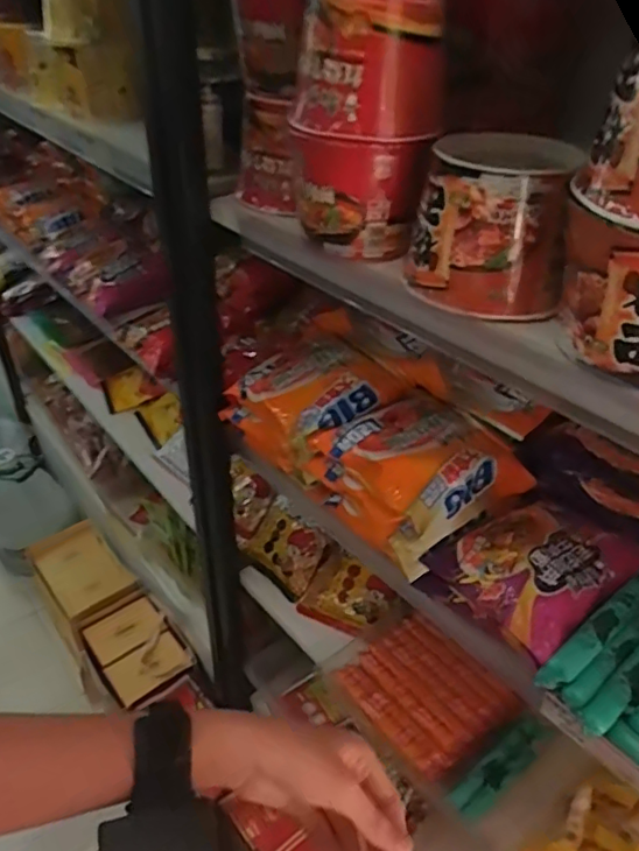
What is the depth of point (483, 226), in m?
0.48
